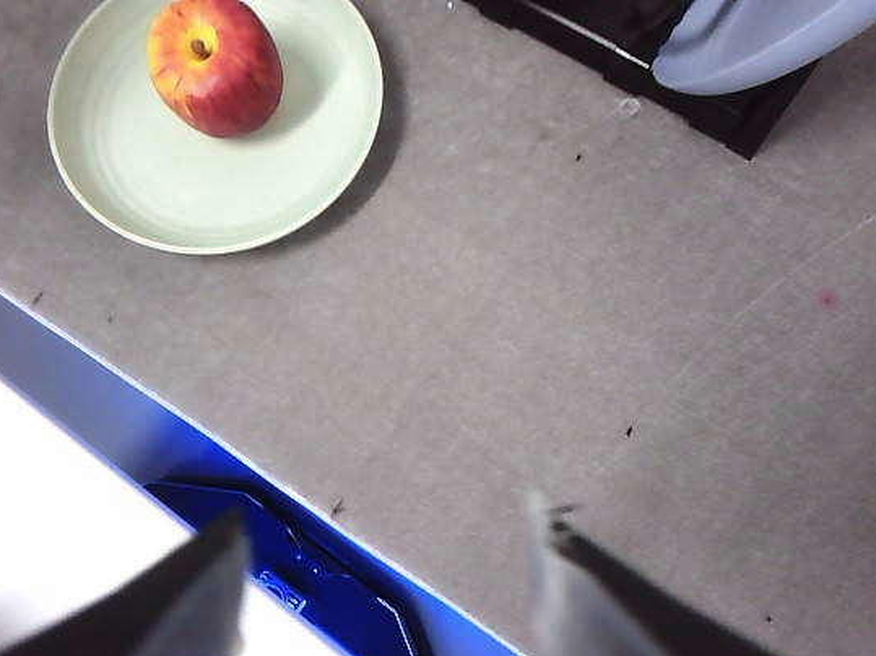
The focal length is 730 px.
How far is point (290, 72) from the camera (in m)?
0.455
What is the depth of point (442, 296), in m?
0.421
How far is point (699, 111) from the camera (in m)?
0.424
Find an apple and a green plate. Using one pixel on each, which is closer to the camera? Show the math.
Apple: at (215, 69), depth ≈ 38.7 cm
Green plate: at (182, 190), depth ≈ 44.0 cm
Compare the depths: 38.7 < 44.0
Closer to the camera: apple
